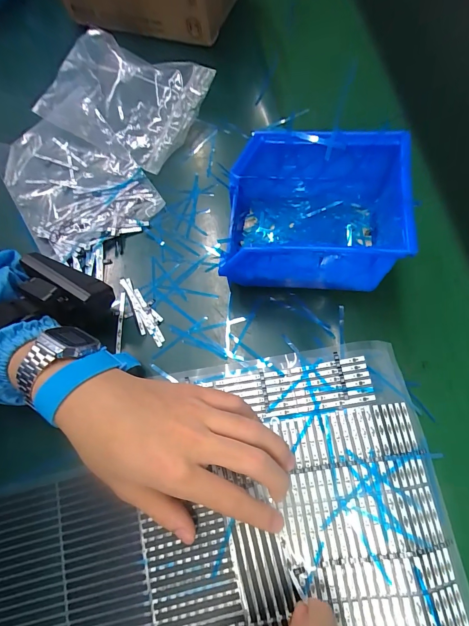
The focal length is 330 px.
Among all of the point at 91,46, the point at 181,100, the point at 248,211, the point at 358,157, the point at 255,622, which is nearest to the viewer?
the point at 255,622

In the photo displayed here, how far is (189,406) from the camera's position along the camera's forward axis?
0.732ft

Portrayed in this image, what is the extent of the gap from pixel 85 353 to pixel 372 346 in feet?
0.743

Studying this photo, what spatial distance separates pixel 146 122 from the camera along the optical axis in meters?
0.387

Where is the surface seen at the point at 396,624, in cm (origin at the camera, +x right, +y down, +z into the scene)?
(10.7, 20.4, 18.5)

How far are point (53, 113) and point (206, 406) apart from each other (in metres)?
0.394

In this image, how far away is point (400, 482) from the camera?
0.718ft

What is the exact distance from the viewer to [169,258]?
1.089ft

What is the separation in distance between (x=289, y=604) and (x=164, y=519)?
0.103 metres

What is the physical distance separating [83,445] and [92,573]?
0.106 metres

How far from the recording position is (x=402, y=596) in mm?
189

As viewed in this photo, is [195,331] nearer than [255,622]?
No

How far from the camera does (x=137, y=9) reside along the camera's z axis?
0.442 metres

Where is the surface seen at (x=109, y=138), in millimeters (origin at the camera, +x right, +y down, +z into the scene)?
(-135, -185, 394)

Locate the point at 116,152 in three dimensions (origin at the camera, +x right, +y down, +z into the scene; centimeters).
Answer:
(-12.7, -16.9, 38.9)

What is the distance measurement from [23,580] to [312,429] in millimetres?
246

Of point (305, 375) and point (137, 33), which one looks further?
point (137, 33)

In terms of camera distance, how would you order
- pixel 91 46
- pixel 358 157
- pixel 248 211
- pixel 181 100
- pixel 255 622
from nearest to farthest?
pixel 255 622, pixel 358 157, pixel 248 211, pixel 181 100, pixel 91 46

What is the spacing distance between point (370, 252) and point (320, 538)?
0.673 feet

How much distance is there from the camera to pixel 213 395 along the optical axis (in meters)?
0.239

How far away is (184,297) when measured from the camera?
31.2cm

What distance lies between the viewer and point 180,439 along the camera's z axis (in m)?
0.203

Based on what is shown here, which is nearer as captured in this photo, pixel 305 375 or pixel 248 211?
pixel 305 375
